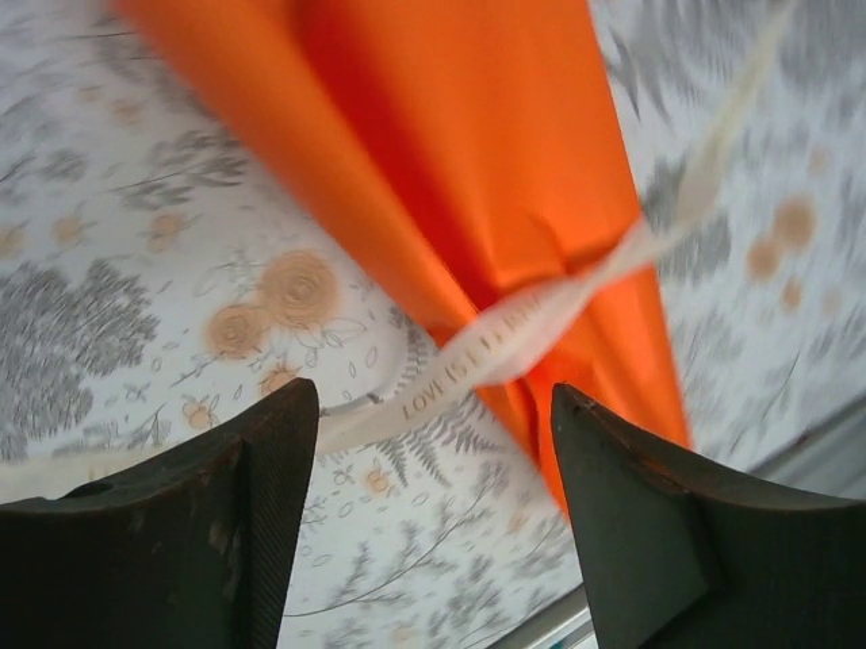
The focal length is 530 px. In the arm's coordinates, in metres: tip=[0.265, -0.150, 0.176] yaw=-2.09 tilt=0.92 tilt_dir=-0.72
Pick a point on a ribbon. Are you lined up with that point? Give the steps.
Ribbon: pixel (528, 326)
Where the gripper would land if lowered vertically: (363, 365)
Error right in the image ≈ 0.077 m
Error up in the image ≈ 0.021 m
Image right, in the arm's axes = (cos(yaw), sin(yaw)) = (cos(-2.09), sin(-2.09)) = (-0.496, -0.868)
Image up, in the arm's axes = (-sin(yaw), cos(yaw)) = (0.868, -0.496)
Move = error right * image right + error up * image up = 0.077 * (-0.496, -0.868) + 0.021 * (0.868, -0.496) = (-0.020, -0.077) m
Goal = tip + move = (0.265, -0.150) + (-0.020, -0.077) = (0.245, -0.227) m
Length of the move = sqrt((-0.020)^2 + (-0.077)^2) = 0.080 m
Lined up (within 0.02 m)? 0.080 >= 0.02, so no
